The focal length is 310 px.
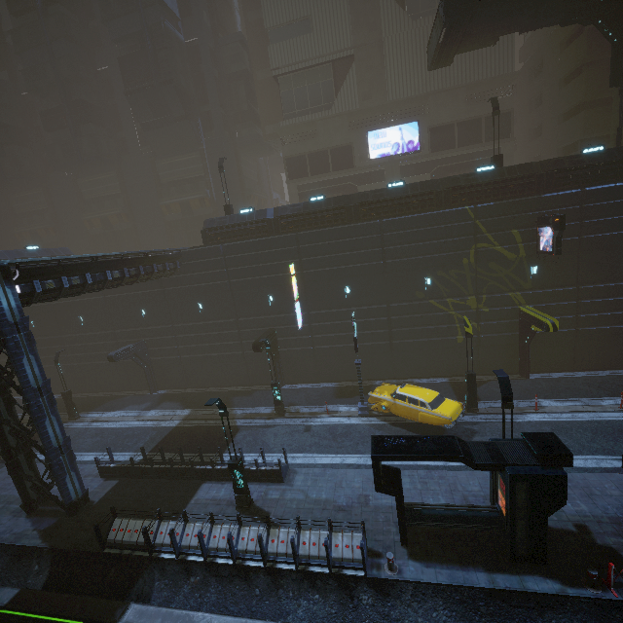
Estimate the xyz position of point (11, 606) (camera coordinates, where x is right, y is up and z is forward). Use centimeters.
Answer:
(-1108, -1090, 1149)

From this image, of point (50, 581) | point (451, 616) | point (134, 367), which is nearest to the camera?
point (451, 616)

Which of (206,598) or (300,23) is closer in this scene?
(206,598)

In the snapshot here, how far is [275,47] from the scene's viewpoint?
110 feet

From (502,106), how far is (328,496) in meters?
38.0

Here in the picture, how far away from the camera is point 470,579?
991 centimetres

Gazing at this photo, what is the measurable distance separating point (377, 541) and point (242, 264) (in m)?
19.1

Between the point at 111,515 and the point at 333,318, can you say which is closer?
the point at 111,515

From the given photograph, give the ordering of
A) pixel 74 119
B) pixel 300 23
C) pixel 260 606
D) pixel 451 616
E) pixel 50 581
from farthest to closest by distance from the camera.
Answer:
pixel 74 119, pixel 300 23, pixel 50 581, pixel 260 606, pixel 451 616

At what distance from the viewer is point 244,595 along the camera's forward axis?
11.1 metres

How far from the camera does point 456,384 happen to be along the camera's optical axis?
2189cm

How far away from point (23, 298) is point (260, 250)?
45.6ft

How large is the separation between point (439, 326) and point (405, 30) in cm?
3036

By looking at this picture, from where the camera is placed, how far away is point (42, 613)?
1112 cm

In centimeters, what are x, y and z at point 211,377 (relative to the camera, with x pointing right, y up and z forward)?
(-874, -576, 2730)

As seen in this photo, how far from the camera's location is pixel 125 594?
11.9 m

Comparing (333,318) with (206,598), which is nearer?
(206,598)

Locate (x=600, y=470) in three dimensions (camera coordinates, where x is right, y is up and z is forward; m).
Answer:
(12.26, -6.76, 13.23)

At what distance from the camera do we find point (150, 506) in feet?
48.7

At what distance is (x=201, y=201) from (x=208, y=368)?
2180 cm

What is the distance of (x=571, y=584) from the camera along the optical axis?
30.8ft

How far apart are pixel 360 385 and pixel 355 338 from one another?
3.14 meters

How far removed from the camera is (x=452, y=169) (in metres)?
33.1
